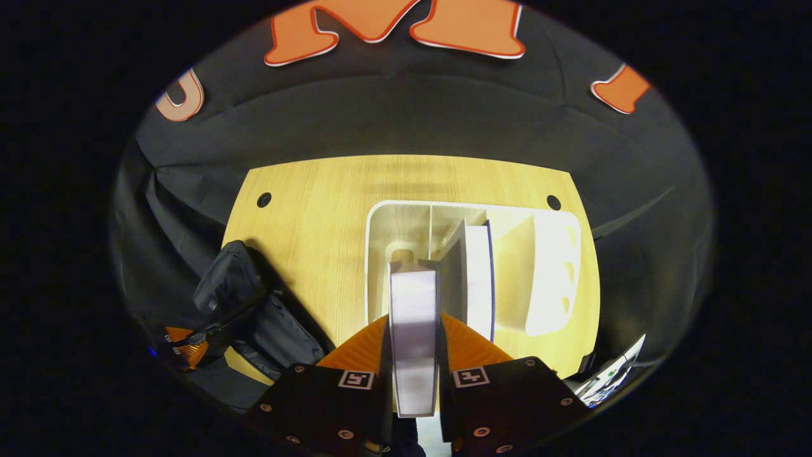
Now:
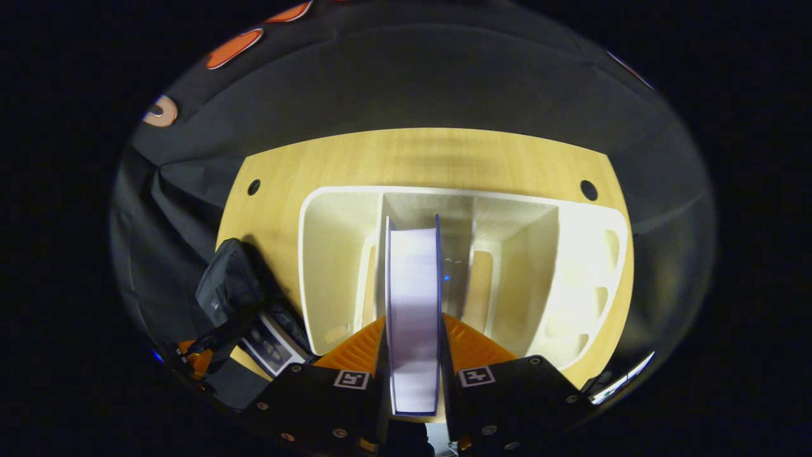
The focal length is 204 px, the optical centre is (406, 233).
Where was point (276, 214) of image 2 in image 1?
[291, 223]
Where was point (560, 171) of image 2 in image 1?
[531, 188]
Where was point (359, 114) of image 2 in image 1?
[377, 140]
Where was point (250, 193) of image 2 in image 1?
[259, 203]
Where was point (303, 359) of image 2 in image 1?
hidden
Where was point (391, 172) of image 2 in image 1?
[402, 190]
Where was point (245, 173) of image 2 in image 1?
[251, 185]
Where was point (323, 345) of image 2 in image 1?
hidden
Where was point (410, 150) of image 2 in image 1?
[416, 173]
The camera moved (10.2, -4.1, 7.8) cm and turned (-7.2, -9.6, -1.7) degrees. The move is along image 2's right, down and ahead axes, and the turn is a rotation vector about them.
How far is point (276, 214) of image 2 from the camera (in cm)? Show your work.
Match in image 1: (291, 223)
Lens distortion: too large to triangulate
Depth by eye ≈ 40.6 cm
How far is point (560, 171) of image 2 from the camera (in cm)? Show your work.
Match in image 1: (531, 188)
Lens distortion: too large to triangulate
Depth by eye ≈ 32.3 cm
